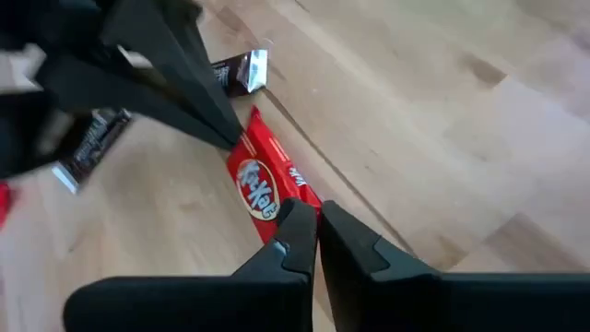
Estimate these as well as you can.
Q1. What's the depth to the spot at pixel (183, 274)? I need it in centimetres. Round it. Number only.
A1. 16

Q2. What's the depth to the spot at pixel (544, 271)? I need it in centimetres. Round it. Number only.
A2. 11

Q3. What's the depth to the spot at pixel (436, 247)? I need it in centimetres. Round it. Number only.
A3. 12

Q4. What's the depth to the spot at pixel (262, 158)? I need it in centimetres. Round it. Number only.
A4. 13

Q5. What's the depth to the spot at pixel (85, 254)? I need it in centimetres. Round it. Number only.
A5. 19

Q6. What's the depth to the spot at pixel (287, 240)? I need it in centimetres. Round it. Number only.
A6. 7

